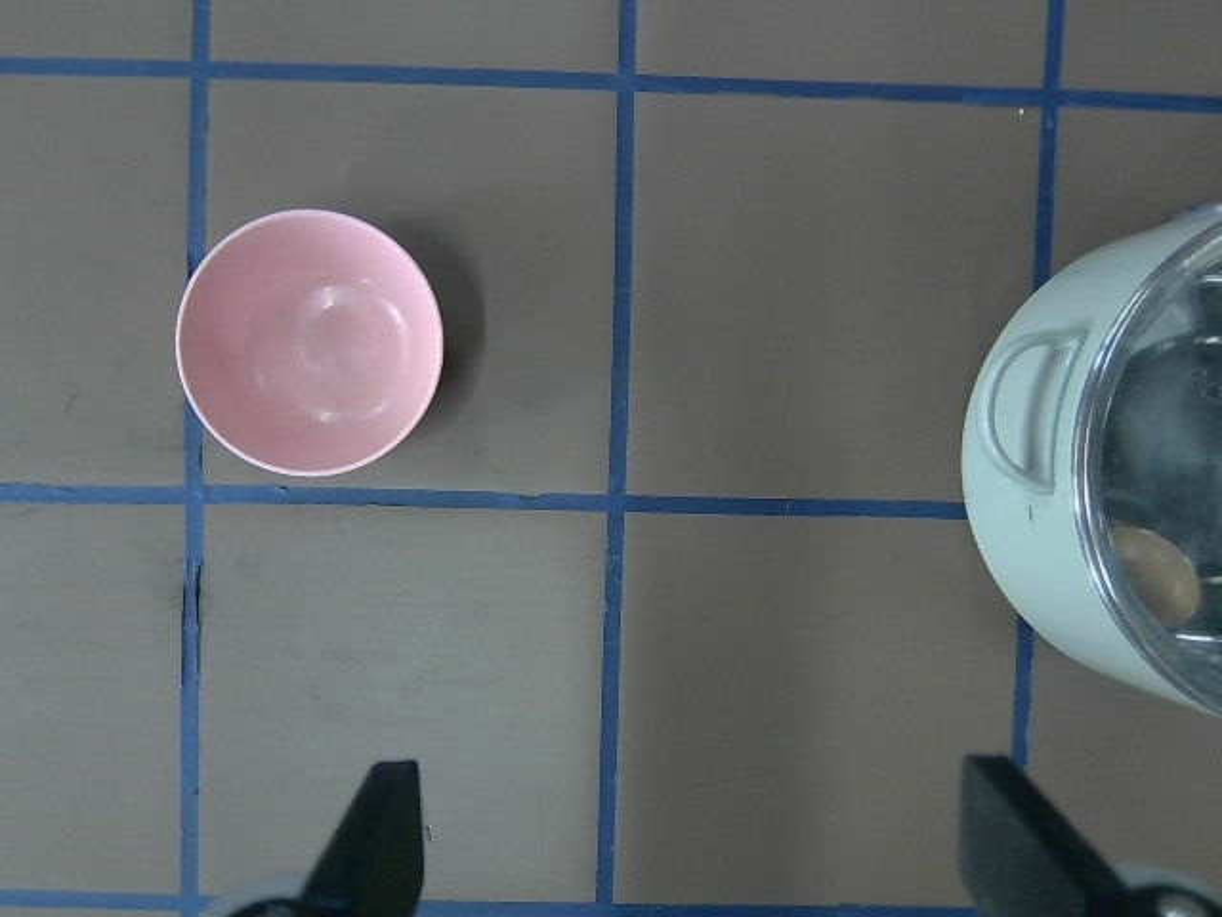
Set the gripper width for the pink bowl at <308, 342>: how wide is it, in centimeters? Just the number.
13.2
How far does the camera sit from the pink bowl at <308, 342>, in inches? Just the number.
19.5
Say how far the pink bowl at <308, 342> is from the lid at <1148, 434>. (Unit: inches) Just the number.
18.3
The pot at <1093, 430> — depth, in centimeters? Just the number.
37.4
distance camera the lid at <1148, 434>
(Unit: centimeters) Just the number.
47.7
